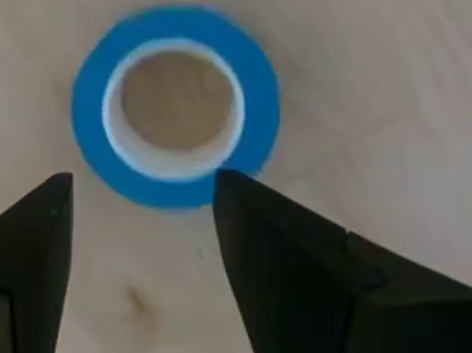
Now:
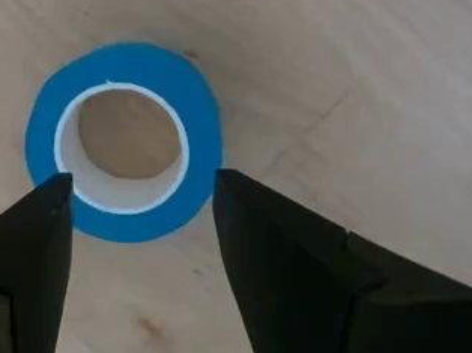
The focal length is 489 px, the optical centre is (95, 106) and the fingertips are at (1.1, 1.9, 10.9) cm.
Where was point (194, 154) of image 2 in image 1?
[246, 131]
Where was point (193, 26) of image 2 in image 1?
[268, 9]
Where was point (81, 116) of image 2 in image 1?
[129, 74]
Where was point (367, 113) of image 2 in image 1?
[416, 137]
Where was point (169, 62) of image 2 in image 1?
[237, 37]
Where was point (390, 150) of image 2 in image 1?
[427, 179]
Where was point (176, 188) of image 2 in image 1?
[218, 164]
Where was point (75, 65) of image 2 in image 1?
[142, 18]
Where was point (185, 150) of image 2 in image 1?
[238, 126]
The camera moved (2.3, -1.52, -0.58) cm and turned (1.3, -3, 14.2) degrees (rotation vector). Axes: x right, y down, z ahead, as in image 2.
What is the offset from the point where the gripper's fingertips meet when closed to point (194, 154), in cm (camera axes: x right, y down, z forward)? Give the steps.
In image 1: (246, 131)
Lens distortion: small
With the camera's turn undone = (246, 131) rotated by (-1.3, 3, -14.2) degrees = (277, 101)
Disparity in x = 277 - 194 = 83 px
Pixels from centre = 277 - 95 = 182 px
Depth = (focal length * move right - pixels from centre * move ahead) / disparity = (489 * 2.3 - 182 * (-0.58)) / 83 = (1124.7 - (-105.56)) / 83 = 1230.26 / 83 = 14.8 cm
Right of the camera = (x - centre x) * depth / focal length = (194 - 95) * 14.8 / 489 = 3.0 cm
Down from the camera = (y - centre y) * depth / focal length = (154 - 106) * 14.8 / 489 = 1.5 cm
From the fingertips = (right, down, depth) - fingertips = (3.0, 1.5, 14.8) - (1.1, 1.9, 10.9) = (1.9, -0.4, 3.9) cm
Would the fingertips close on that exact spot? no
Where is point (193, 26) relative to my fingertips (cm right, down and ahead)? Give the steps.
In image 1: (268, 9)
Lens distortion: small
With the camera's turn undone = (268, 9) rotated by (-1.3, 3, -14.2) degrees = (268, -24)
Disparity in x = 268 - 193 = 75 px
Pixels from centre = 268 - 95 = 173 px
Depth = (focal length * move right - pixels from centre * move ahead) / disparity = (489 * 2.3 - 173 * (-0.58)) / 75 = (1124.7 - (-100.34)) / 75 = 1225.04 / 75 = 16.3 cm
Right of the camera = (x - centre x) * depth / focal length = (193 - 95) * 16.3 / 489 = 3.3 cm
Down from the camera = (y - centre y) * depth / focal length = (26 - 106) * 16.3 / 489 = -2.7 cm
From the fingertips = (right, down, depth) - fingertips = (3.3, -2.7, 16.3) - (1.1, 1.9, 10.9) = (2.2, -4.6, 5.4) cm
Would the fingertips close on that exact spot? no
